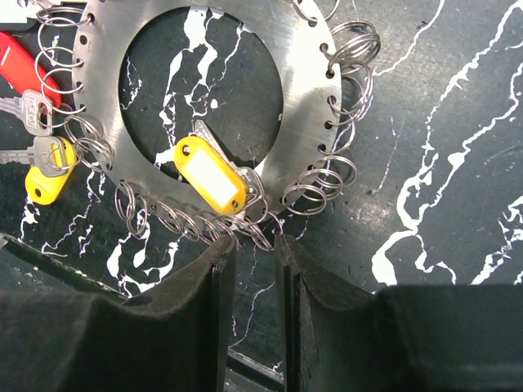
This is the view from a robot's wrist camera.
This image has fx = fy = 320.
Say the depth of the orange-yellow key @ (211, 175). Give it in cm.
16.8 centimetres
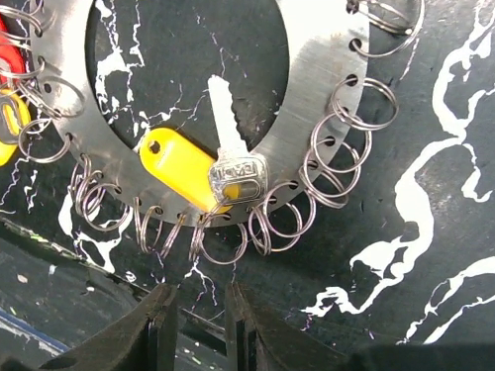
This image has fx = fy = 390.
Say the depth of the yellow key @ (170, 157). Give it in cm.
17.0 centimetres
